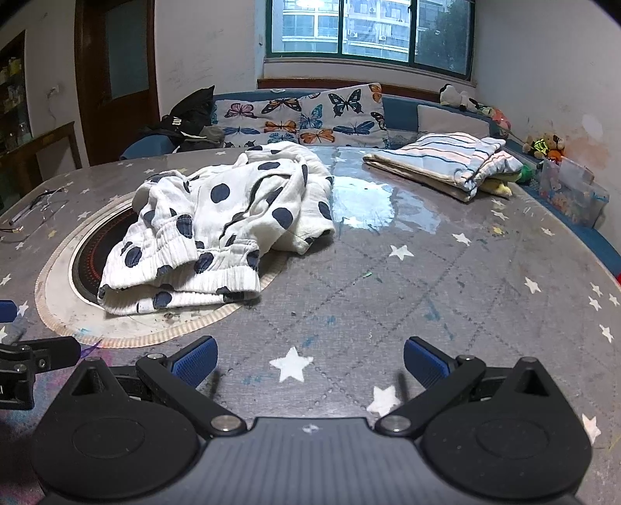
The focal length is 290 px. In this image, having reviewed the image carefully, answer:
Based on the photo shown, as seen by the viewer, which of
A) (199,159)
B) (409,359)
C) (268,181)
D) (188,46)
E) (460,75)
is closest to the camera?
(409,359)

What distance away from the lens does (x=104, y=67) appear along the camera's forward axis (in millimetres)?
1670

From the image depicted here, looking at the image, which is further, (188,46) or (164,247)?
(188,46)

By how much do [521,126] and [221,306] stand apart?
8.377 feet

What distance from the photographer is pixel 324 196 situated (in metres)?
0.289

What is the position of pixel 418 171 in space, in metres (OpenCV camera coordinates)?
(0.168, -0.151, 0.409)

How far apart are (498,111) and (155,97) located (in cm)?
284.2

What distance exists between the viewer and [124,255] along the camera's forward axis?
0.210 metres

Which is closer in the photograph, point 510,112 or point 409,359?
point 409,359

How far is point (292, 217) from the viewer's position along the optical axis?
0.770ft

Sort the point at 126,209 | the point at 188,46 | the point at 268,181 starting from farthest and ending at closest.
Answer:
the point at 188,46
the point at 126,209
the point at 268,181

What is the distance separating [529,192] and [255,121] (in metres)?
1.844

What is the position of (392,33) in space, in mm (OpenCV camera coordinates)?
(803, -2311, 2047)

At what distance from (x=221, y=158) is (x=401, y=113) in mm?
1760

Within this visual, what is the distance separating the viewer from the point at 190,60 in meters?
1.632

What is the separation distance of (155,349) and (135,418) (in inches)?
5.49

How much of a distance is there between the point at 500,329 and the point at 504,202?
319mm

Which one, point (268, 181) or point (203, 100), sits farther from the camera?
point (203, 100)

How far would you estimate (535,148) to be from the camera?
142.0 cm

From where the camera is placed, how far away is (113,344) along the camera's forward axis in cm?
17.2

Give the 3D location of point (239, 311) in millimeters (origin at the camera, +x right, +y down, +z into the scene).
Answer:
(-52, 31, 206)

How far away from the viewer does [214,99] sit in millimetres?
1722

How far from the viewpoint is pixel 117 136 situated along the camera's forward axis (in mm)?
2024
